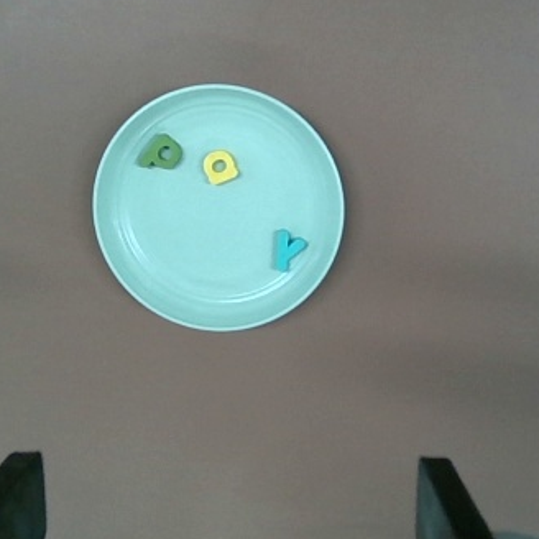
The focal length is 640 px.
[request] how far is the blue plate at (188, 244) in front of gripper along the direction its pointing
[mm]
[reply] roughly 374 mm
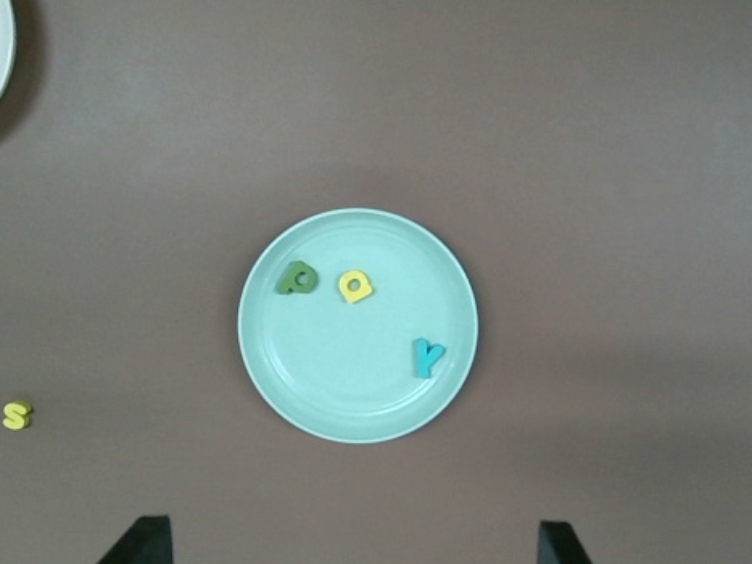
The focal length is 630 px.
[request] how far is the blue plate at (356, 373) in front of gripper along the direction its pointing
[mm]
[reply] roughly 381 mm
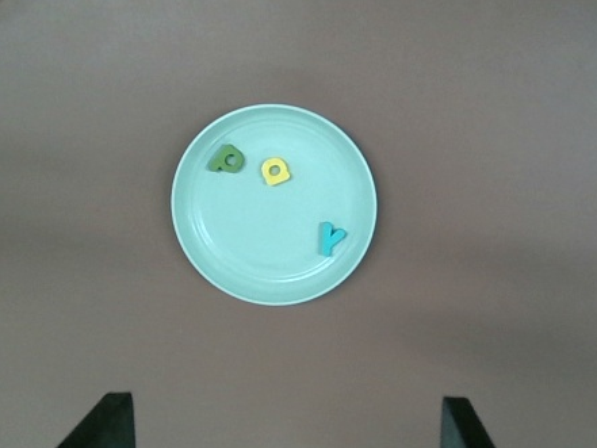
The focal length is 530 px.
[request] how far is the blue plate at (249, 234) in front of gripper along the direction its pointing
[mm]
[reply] roughly 376 mm
